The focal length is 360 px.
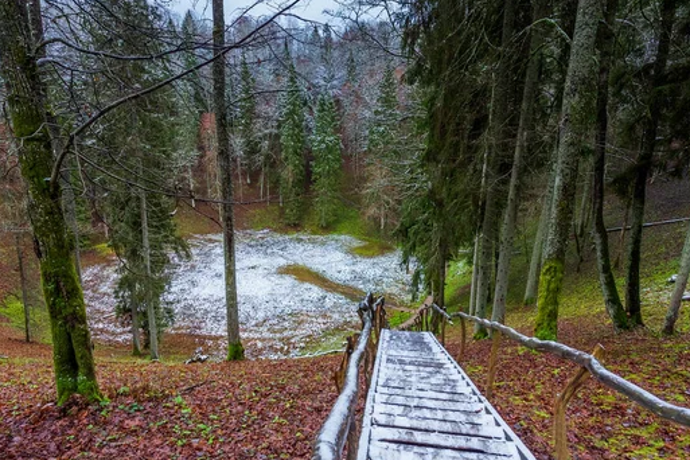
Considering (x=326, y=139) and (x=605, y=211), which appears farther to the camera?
(x=326, y=139)

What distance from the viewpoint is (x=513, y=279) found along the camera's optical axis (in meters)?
20.5

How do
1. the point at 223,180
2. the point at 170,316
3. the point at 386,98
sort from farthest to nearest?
the point at 386,98, the point at 170,316, the point at 223,180

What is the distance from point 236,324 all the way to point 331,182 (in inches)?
1375

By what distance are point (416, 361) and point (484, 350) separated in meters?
3.60

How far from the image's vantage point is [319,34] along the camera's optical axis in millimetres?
3618

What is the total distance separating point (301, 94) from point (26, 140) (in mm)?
3479

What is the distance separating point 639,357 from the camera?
6.53 metres

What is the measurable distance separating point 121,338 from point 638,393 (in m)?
22.3

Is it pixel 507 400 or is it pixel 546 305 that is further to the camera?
pixel 546 305

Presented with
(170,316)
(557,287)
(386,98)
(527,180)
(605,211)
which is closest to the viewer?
(557,287)

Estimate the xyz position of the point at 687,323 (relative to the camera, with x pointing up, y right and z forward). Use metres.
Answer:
(-2.19, 8.02, 8.37)

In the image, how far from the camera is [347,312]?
70.8ft

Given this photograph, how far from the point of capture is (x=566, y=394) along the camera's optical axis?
252 cm

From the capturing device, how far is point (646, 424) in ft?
14.2

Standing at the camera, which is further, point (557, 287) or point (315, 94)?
point (557, 287)

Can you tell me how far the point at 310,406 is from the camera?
5.57 m

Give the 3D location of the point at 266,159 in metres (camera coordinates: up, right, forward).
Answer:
(8.69, -9.63, 45.42)

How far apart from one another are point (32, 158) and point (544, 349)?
6.21m

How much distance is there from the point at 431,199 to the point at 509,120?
322 cm

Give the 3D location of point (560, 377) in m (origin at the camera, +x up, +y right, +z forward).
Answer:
(-2.49, 3.63, 6.02)

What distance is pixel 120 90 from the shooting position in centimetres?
461

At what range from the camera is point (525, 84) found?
860 centimetres
